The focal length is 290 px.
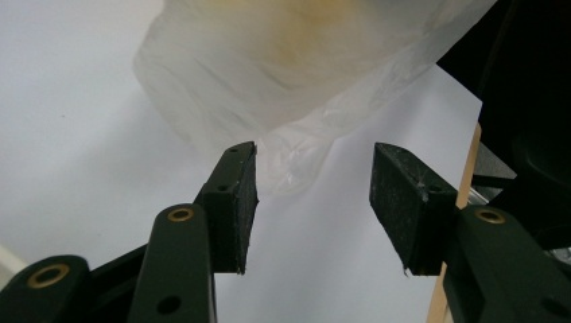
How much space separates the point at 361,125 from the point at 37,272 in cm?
33.0

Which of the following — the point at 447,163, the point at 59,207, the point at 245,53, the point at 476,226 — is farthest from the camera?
the point at 447,163

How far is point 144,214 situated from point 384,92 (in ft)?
1.06

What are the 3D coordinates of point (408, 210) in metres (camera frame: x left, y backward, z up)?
(-0.034, -0.080, -0.013)

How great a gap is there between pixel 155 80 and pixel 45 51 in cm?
8.7

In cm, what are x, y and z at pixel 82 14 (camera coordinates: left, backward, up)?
(19.0, -27.2, 13.9)

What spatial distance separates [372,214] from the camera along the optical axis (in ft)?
0.97

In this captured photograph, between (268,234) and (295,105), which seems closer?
(268,234)

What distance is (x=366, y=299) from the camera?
0.25 metres

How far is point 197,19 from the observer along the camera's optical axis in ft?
1.04

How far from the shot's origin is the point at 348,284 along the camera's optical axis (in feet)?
0.83

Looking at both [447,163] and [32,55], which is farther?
[447,163]

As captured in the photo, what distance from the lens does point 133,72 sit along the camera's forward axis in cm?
26.5

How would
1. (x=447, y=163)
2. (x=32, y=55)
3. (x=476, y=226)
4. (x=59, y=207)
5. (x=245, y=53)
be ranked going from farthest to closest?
(x=447, y=163) → (x=245, y=53) → (x=32, y=55) → (x=59, y=207) → (x=476, y=226)

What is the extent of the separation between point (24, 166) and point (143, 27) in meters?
0.17

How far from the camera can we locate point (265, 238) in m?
0.24

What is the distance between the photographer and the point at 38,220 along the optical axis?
0.19m

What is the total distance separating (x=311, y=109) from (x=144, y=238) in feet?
0.69

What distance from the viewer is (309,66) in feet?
1.13

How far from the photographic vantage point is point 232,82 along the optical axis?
0.967 ft

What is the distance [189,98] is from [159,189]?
91 millimetres

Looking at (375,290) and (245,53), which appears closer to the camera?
(375,290)

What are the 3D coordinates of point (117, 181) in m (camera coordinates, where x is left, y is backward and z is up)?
(0.126, -0.219, -0.014)
